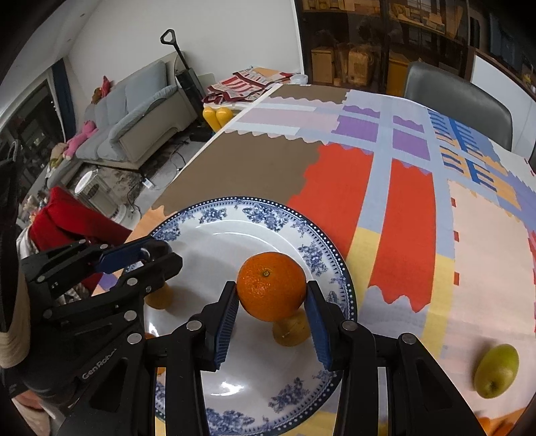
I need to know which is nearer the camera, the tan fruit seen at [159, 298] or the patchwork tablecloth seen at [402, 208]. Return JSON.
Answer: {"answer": "tan fruit"}
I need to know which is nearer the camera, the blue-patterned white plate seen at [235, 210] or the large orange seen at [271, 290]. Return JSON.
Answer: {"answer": "large orange"}
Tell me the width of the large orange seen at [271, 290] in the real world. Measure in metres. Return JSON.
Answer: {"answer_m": 0.037}
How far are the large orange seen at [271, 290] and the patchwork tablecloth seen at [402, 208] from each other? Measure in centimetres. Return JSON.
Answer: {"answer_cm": 16.7}
